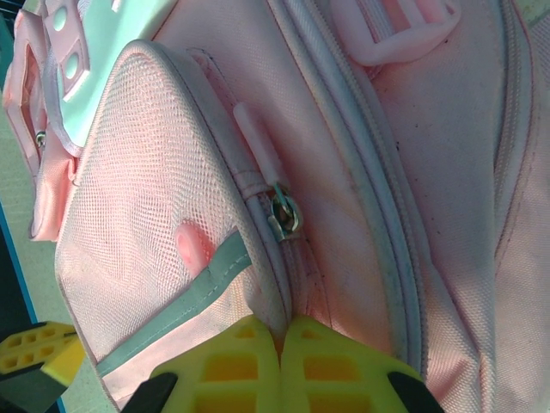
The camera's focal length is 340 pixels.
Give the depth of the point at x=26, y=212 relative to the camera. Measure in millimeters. 572mm
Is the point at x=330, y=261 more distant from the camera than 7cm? yes
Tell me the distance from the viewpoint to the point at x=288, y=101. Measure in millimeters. 98mm
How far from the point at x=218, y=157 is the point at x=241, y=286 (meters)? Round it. 0.04m
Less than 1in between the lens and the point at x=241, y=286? no
